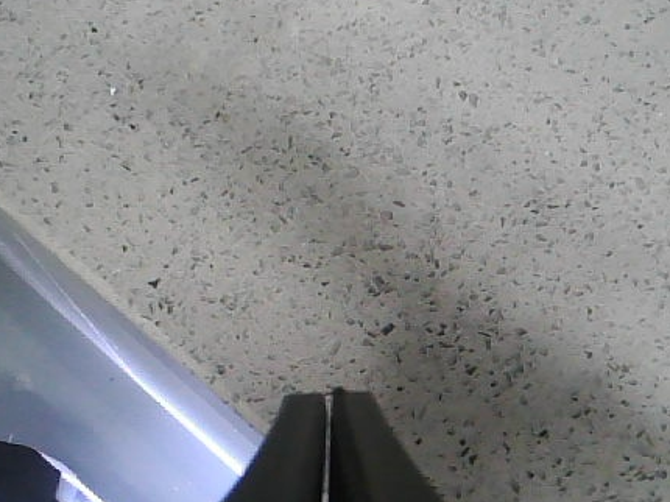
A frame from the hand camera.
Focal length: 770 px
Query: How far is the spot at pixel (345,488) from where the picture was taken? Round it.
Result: 9 centimetres or so.
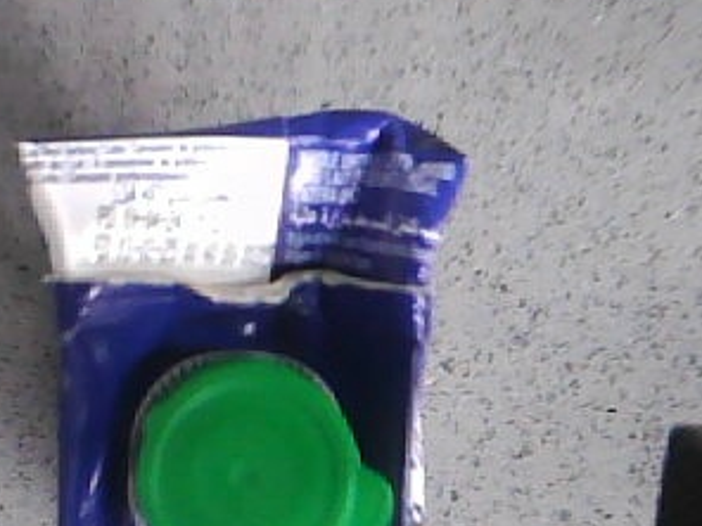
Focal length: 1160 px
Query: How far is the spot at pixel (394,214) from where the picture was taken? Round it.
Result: 18 centimetres or so.
